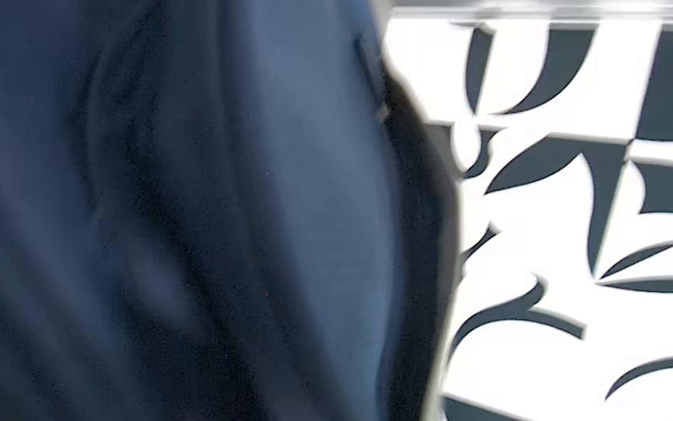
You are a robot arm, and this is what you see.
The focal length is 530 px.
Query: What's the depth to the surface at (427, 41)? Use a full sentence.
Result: The surface at (427, 41) sits 821mm from the camera.
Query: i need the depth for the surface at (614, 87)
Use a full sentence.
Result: From where the picture was taken, the surface at (614, 87) is about 765mm away.
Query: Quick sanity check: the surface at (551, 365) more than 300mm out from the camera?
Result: Yes
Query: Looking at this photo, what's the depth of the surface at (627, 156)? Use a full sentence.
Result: The surface at (627, 156) is at a depth of 748mm.
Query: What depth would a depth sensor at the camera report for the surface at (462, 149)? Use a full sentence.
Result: The image puts the surface at (462, 149) at a depth of 787mm.
